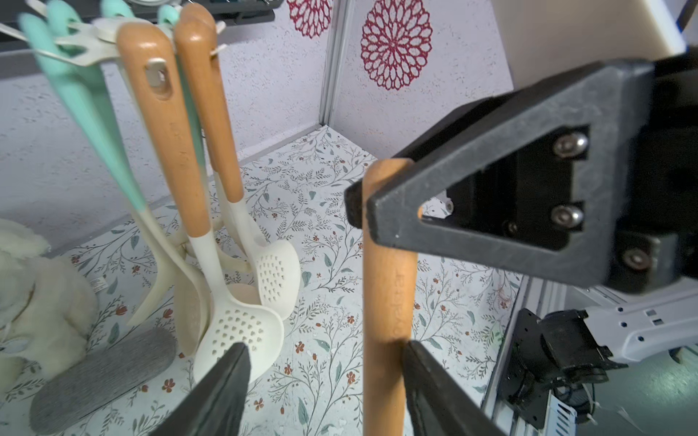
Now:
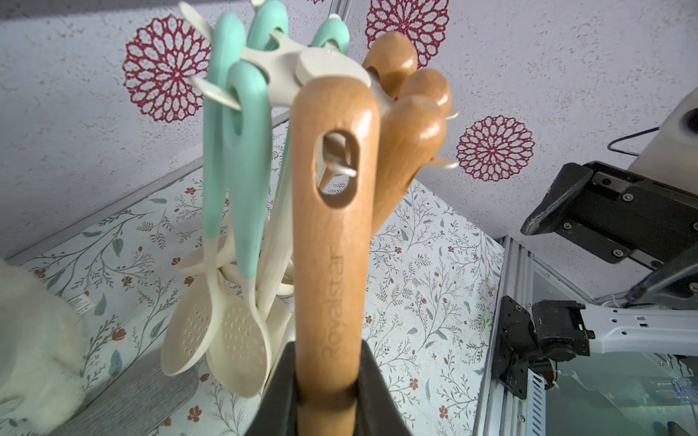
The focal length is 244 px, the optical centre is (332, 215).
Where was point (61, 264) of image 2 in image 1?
[91, 253]
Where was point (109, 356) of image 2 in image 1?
[110, 327]
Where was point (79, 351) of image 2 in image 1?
[88, 318]
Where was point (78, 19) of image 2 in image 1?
[108, 66]
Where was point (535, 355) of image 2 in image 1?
[557, 378]
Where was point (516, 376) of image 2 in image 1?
[532, 401]
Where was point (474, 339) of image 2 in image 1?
[478, 352]
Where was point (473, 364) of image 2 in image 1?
[473, 380]
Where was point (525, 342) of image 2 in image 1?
[537, 359]
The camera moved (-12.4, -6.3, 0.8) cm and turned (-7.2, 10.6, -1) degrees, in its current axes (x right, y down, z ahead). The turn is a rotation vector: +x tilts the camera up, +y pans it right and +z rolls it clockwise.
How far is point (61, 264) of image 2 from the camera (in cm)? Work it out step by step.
Match in image 1: (91, 253)
Lens distortion: small
With the camera's turn undone = (91, 253) rotated by (7.2, -10.6, 1) degrees = (-16, 222)
Shift in x = -16 - 61 = -77 px
Pixels from centre = -16 - 332 = -348 px
Depth = (focal length × move right - pixels from centre × move ahead) / shift = (244 × (-12.4) - (-348) × 0.8) / (-77) = (-3025.6 - (-278.4)) / (-77) = -2747.2 / (-77) = 35.7 cm
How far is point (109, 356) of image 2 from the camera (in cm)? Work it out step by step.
Match in image 1: (110, 327)
Lens distortion: small, but non-square pixels can throw off triangulation
Depth ≈ 32.6 cm
